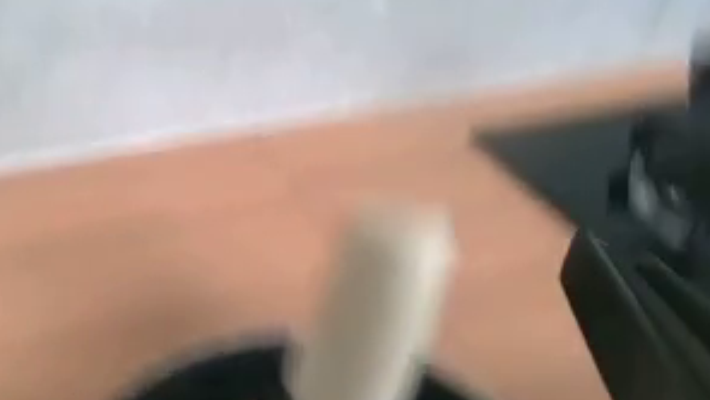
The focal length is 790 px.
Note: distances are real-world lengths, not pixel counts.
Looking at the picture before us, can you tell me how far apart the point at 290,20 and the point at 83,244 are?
0.280 m

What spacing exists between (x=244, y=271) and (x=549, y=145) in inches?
14.07

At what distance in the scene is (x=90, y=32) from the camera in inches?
24.39

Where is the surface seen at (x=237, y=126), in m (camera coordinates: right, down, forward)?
(-0.112, -0.068, 0.746)

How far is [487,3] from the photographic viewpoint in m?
0.823

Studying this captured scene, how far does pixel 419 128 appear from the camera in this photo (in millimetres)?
811

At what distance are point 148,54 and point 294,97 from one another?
6.22 inches

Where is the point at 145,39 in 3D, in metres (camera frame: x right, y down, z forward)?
(-0.173, -0.131, 0.648)

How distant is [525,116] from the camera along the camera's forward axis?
2.813 ft

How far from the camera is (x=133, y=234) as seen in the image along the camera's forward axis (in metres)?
0.582

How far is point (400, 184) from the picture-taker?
0.733 m

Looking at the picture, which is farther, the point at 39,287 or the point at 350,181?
the point at 350,181

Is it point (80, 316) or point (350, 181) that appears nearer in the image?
point (80, 316)

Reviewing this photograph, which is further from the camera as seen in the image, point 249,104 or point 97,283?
point 249,104

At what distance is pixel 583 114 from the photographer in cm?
87.6

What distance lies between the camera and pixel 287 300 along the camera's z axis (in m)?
0.565
